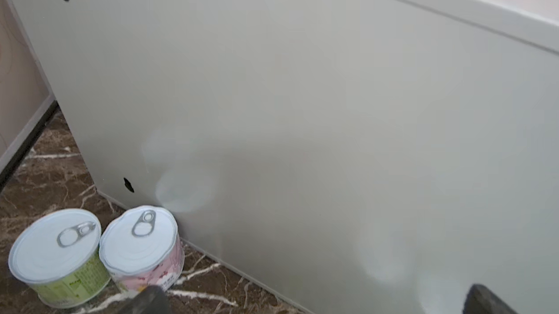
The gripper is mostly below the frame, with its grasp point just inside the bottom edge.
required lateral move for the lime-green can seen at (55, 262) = left
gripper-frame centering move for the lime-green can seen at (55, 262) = 0.251 metres to the left, 0.149 metres down
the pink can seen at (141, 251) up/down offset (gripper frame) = 0.156 metres down
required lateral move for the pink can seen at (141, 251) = left
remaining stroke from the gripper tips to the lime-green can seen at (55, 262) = 0.151 metres
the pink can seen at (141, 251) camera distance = 0.313 metres
